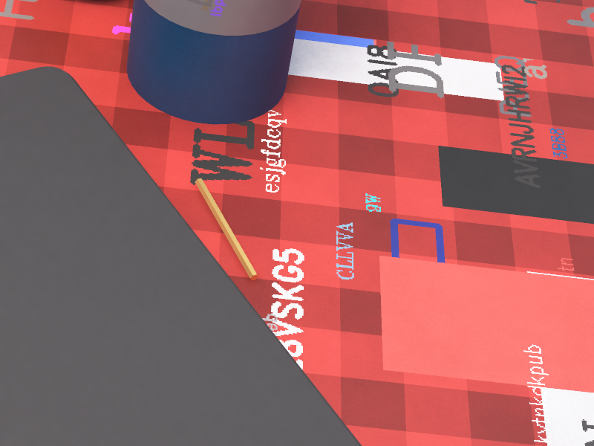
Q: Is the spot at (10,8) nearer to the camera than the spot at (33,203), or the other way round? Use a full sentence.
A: In this photo, of the spot at (33,203) and the spot at (10,8), the one closer to the camera is the spot at (33,203).
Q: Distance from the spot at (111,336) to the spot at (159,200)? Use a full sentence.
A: The estimated distance from the spot at (111,336) to the spot at (159,200) is 6.7 centimetres.
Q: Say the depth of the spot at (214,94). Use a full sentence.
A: The distance between the lens and the spot at (214,94) is 68.3 centimetres.
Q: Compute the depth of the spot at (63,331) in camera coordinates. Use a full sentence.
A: Along the camera's viewing axis, the spot at (63,331) is 58.7 centimetres out.
